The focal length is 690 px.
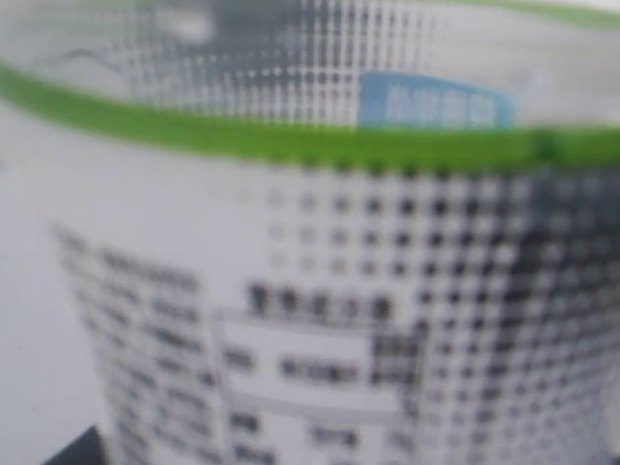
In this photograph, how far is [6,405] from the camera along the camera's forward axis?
229mm

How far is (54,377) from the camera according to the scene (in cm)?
23.8

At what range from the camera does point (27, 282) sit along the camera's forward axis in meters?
0.273

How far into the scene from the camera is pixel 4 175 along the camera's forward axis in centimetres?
32.8

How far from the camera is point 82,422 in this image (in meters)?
0.223

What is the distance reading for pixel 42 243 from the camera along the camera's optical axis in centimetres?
29.1

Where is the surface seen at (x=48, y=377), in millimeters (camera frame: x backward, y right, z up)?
(-238, -88, -49)

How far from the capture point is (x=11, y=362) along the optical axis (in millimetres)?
243

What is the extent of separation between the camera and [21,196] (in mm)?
316

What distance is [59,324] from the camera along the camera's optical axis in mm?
256
